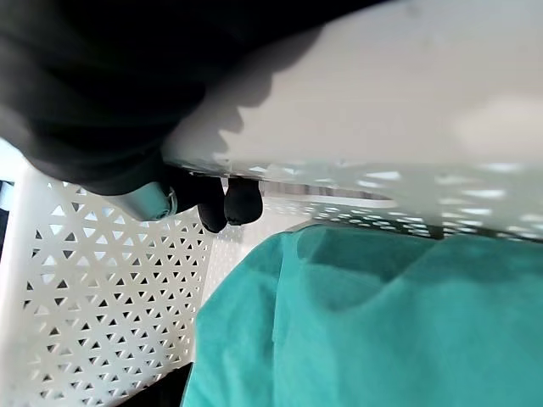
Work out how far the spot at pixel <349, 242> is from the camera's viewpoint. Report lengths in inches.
Estimated at 4.6 in.
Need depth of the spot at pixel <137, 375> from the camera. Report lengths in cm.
23.1 cm, roughly.
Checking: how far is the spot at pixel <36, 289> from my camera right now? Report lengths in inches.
It's 6.2 in away.
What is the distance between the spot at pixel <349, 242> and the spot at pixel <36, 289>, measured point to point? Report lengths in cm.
roughly 17.7 cm
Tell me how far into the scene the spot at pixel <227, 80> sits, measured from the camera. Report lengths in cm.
I'd say 6.4 cm.
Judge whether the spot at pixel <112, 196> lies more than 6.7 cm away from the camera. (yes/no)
Yes
